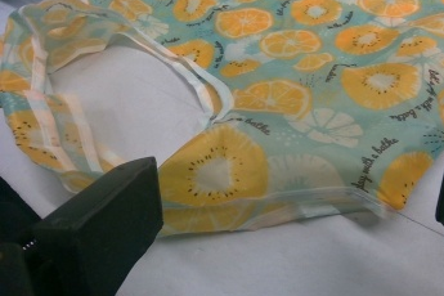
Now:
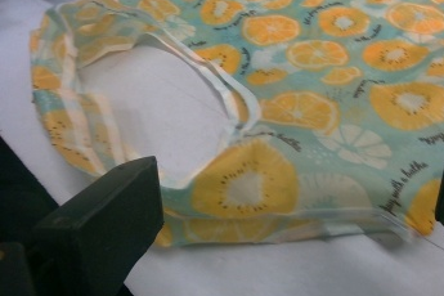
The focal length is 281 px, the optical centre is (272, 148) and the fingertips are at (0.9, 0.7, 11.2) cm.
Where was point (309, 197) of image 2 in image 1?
[280, 179]
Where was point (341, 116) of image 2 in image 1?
[314, 100]
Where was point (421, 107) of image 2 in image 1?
[391, 86]
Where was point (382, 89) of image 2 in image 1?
[354, 72]
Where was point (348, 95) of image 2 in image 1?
[320, 80]
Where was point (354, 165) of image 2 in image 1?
[324, 144]
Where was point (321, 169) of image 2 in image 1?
[290, 150]
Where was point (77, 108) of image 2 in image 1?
[45, 109]
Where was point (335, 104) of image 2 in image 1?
[307, 90]
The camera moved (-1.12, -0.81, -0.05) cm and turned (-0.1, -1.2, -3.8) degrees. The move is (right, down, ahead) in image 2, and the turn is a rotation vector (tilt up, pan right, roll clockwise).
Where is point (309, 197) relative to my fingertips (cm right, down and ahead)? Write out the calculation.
Match in image 1: (280, 179)
Lens distortion: small
Corrected for the turn = (280, 179) rotated by (0.1, 1.2, 3.8) degrees = (284, 179)
Shift in x = 284 - 309 = -25 px
Pixels from centre = 284 - 272 = 12 px
Depth = (focal length * move right - pixels from centre * move ahead) / shift = (281 * (-1.12) - 12 * (-0.05)) / (-25) = (-314.72 - (-0.6)) / (-25) = -314.12 / (-25) = 12.6 cm
Right of the camera = (x - centre x) * depth / focal length = (309 - 272) * 12.6 / 281 = 1.7 cm
Down from the camera = (y - centre y) * depth / focal length = (197 - 148) * 12.6 / 281 = 2.2 cm
From the fingertips = (right, down, depth) - fingertips = (1.7, 2.2, 12.6) - (0.9, 0.7, 11.2) = (0.8, 1.5, 1.4) cm
Between the fingers? no
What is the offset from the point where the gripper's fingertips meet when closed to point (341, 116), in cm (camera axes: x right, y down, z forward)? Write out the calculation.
Match in image 1: (314, 100)
Lens distortion: small
Corrected for the turn = (314, 100) rotated by (0.1, 1.2, 3.8) degrees = (323, 102)
Shift in x = 323 - 341 = -18 px
Pixels from centre = 323 - 272 = 51 px
Depth = (focal length * move right - pixels from centre * move ahead) / shift = (281 * (-1.12) - 51 * (-0.05)) / (-18) = (-314.72 - (-2.55)) / (-18) = -312.17 / (-18) = 17.3 cm
Right of the camera = (x - centre x) * depth / focal length = (341 - 272) * 17.3 / 281 = 4.2 cm
Down from the camera = (y - centre y) * depth / focal length = (116 - 148) * 17.3 / 281 = -2.0 cm
From the fingertips = (right, down, depth) - fingertips = (4.2, -2.0, 17.3) - (0.9, 0.7, 11.2) = (3.3, -2.7, 6.1) cm
Between the fingers? no
